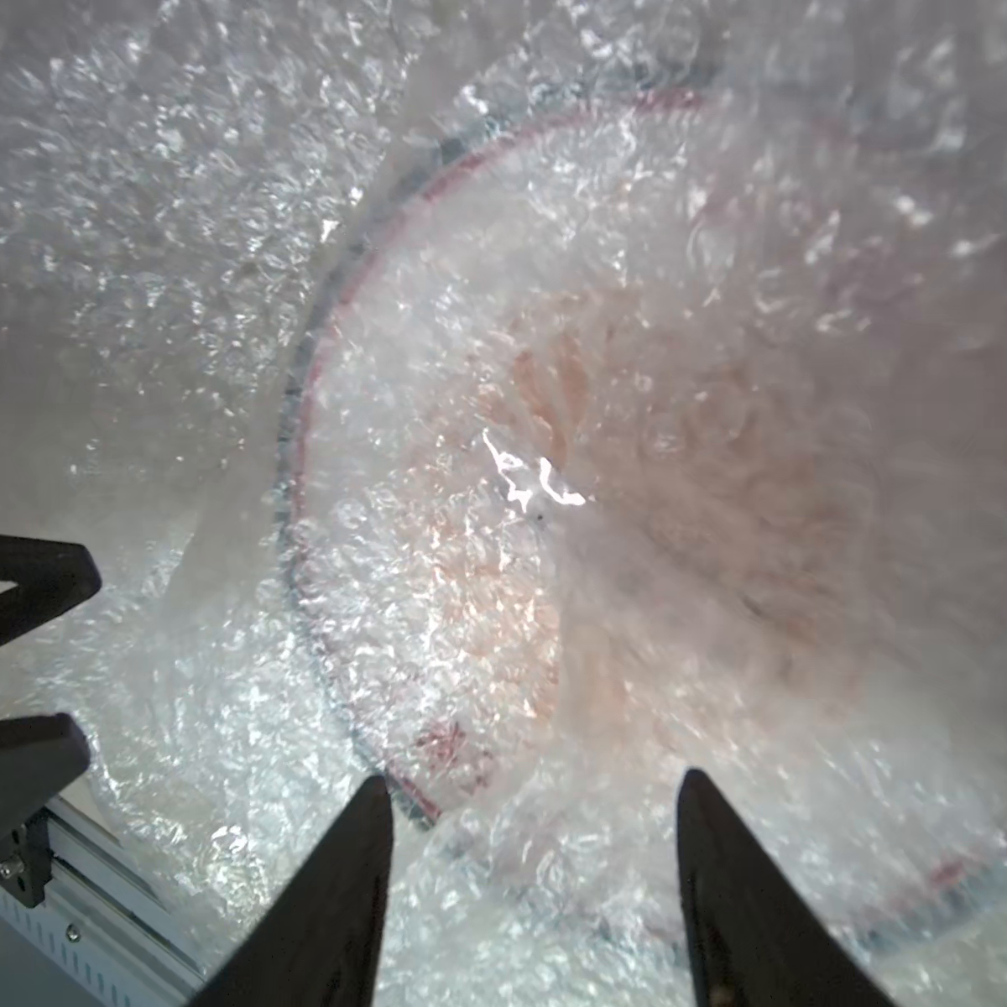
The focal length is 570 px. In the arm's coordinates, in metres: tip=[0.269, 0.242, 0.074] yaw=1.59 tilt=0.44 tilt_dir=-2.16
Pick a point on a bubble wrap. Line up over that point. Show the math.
Bubble wrap: pixel (612, 393)
Spot straight below the gripper: (602, 658)
Error right in the picture ~ 0.001 m
Error up in the picture ~ 0.064 m
Picture right, in the arm's axes = (cos(yaw), sin(yaw)) = (cos(1.59), sin(1.59)) = (-0.019, 1.000)
Picture up, in the arm's axes = (-sin(yaw), cos(yaw)) = (-1.000, -0.019)
Move = error right * picture right + error up * picture up = 0.001 * (-0.019, 1.000) + 0.064 * (-1.000, -0.019) = (-0.064, 0.000) m
Target = tip + move = (0.269, 0.242) + (-0.064, 0.000) = (0.205, 0.242) m
Distance to move = sqrt((-0.064)**2 + 0.000**2) = 0.064 m
Lined up to begin with (within 0.02 m)? 0.064 >= 0.02, so no
